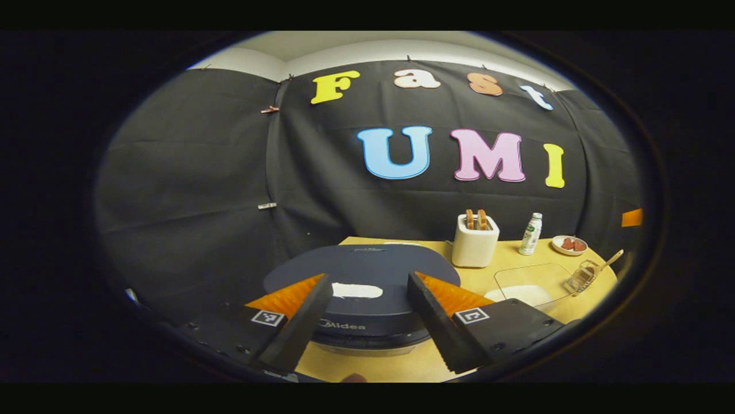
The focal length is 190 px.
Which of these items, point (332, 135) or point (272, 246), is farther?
point (272, 246)

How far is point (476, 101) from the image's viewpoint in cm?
60.8

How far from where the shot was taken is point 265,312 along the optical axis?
73mm

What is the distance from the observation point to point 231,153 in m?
0.70

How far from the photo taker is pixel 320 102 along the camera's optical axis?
2.576 ft

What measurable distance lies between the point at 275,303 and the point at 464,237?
0.55 m

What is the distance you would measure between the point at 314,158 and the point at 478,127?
0.82 m

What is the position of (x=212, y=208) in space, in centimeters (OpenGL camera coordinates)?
(-74.4, 1.1, -65.1)

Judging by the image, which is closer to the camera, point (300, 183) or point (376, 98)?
point (376, 98)

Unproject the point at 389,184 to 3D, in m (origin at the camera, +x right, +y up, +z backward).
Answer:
(0.106, 0.142, -0.863)

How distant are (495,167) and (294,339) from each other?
3.017ft

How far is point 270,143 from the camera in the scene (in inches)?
34.66

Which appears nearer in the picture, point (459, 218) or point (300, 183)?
point (459, 218)

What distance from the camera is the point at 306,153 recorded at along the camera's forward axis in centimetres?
86.8

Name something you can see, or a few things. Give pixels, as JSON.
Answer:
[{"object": "rice cooker", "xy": [367, 305]}]

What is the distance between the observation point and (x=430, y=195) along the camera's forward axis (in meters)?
0.82

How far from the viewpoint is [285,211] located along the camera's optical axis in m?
0.99

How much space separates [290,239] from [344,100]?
0.95 metres
